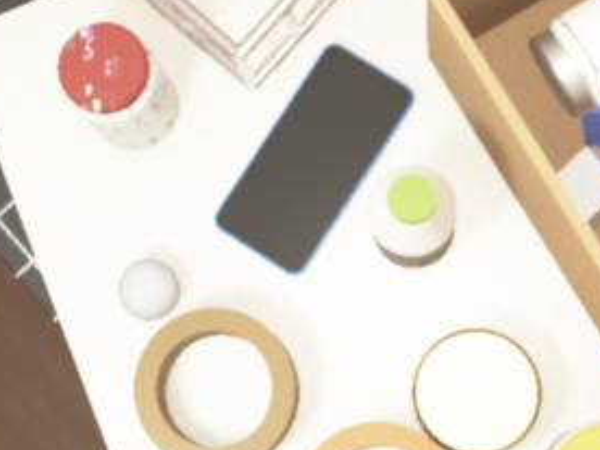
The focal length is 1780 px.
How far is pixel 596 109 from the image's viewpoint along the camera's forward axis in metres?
1.122

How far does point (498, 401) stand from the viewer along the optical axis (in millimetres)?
1163

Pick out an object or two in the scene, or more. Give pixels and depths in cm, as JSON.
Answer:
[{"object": "can", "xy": [477, 392], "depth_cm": 116.4}]

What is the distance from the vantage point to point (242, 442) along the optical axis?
1158mm

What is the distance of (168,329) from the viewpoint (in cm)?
117.2

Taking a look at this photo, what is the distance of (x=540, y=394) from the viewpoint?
1.164 meters
